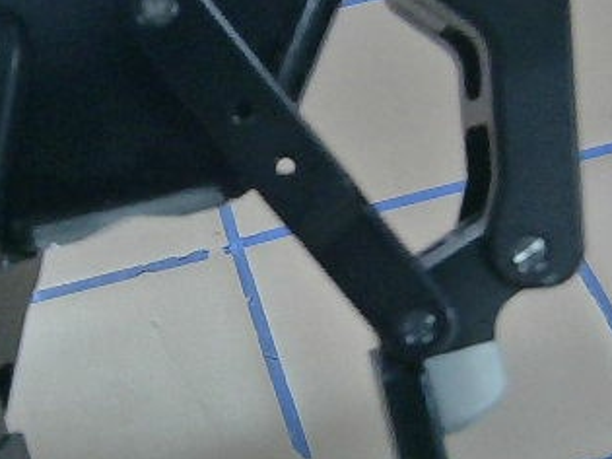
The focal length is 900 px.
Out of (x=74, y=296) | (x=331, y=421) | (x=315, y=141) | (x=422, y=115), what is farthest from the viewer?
(x=422, y=115)

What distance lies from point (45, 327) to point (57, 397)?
6.1 cm

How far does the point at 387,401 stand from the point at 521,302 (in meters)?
0.505

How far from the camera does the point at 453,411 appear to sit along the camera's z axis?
164 millimetres

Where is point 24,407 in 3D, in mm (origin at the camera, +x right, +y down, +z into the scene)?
(-195, 123, 612)

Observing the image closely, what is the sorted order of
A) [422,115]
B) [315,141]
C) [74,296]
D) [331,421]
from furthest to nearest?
[422,115] → [74,296] → [331,421] → [315,141]

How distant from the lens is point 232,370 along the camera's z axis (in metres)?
0.624

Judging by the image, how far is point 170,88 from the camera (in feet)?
0.486

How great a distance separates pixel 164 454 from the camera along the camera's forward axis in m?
0.586

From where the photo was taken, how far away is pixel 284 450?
1.920ft

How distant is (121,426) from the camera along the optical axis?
0.600 m

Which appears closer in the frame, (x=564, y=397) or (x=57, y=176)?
(x=57, y=176)

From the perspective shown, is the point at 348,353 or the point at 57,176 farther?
the point at 348,353

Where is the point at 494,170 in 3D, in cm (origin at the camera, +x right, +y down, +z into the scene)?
(3.3, -1.0, 15.9)

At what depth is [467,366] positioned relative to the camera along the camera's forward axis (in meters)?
0.163

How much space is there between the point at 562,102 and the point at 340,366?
481 millimetres

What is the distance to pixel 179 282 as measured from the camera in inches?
26.45

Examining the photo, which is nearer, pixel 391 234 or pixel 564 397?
pixel 391 234

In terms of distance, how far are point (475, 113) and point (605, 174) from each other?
1.935 ft

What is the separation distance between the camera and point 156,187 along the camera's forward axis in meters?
0.157

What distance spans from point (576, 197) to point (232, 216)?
1.833 ft

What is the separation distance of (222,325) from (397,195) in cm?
17.6

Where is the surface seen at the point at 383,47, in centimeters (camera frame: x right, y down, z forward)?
(6.8, -16.0, 81.9)
